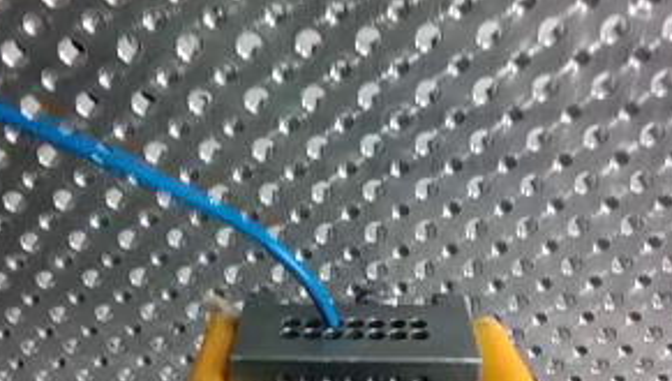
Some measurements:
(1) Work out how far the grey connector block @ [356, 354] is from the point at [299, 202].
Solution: 0.161 m or so.
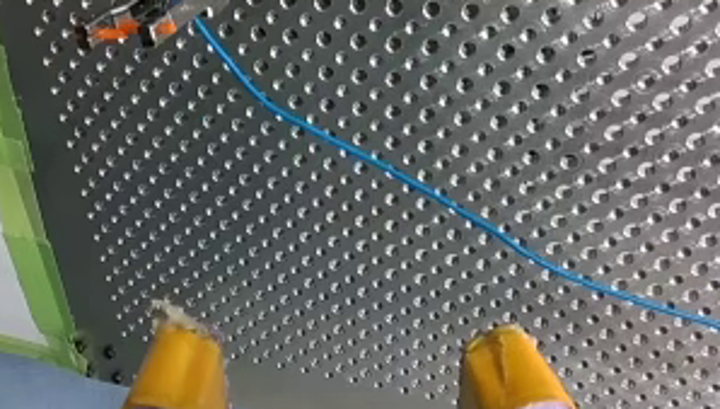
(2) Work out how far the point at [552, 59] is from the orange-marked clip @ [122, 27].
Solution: 0.224 m or so.
